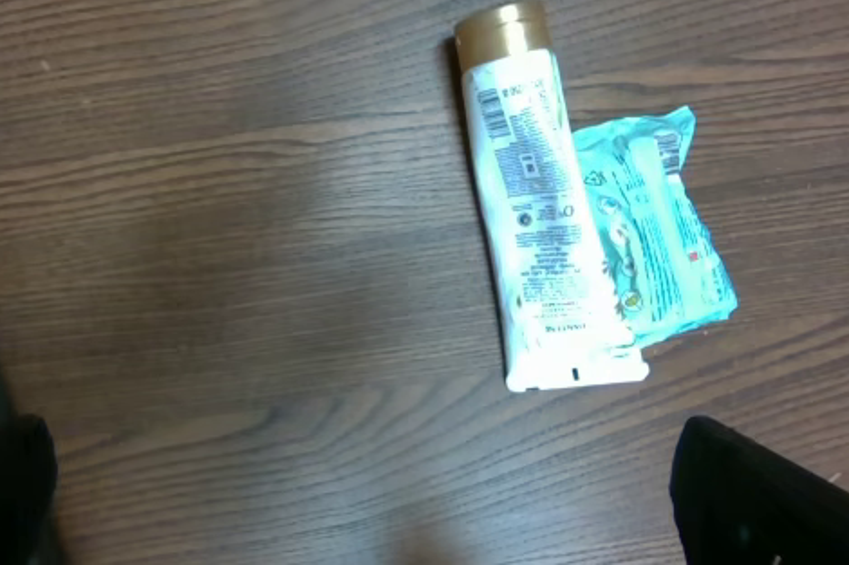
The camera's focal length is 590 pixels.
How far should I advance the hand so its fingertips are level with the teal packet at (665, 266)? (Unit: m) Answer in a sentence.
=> Counting only the direction the gripper points, the teal packet at (665, 266) is ahead of the jaw tips by 0.210 m.
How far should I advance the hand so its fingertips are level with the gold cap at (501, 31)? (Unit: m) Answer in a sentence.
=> Counting only the direction the gripper points, the gold cap at (501, 31) is ahead of the jaw tips by 0.240 m.
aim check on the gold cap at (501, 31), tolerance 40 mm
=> No.
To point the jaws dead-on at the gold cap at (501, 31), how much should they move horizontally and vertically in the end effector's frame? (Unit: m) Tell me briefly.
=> You'd move 0.074 m to the right and 0.038 m up.
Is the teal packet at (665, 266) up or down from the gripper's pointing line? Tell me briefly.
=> You'd move down.
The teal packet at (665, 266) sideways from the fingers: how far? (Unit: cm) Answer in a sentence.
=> The left/right displacement of the teal packet at (665, 266) relative to the tool tip is 17.1 cm to the right.
